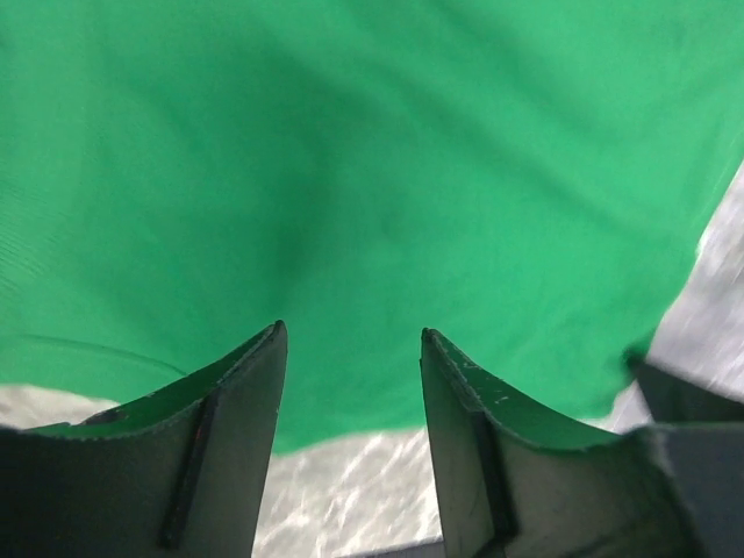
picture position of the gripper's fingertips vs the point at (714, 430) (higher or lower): higher
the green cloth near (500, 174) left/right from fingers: 7.1 centimetres right
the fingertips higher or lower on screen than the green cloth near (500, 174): lower
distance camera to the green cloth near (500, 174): 23.3 centimetres
